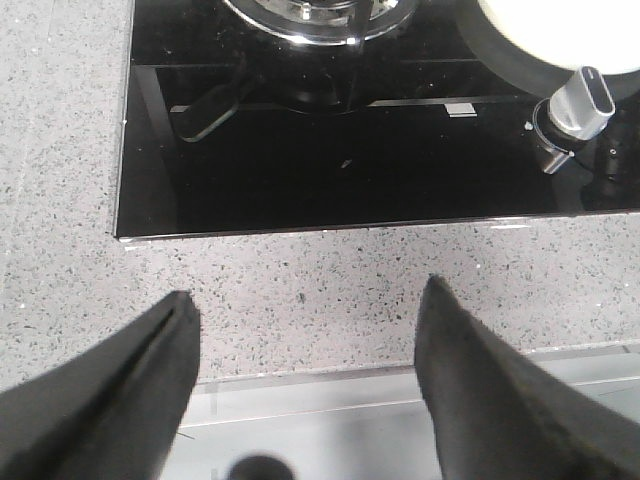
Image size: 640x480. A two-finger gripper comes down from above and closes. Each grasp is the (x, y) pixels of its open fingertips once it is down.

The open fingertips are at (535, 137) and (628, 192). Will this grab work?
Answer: No

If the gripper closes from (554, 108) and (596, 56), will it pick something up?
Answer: No

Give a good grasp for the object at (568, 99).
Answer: [[519, 105], [616, 126]]

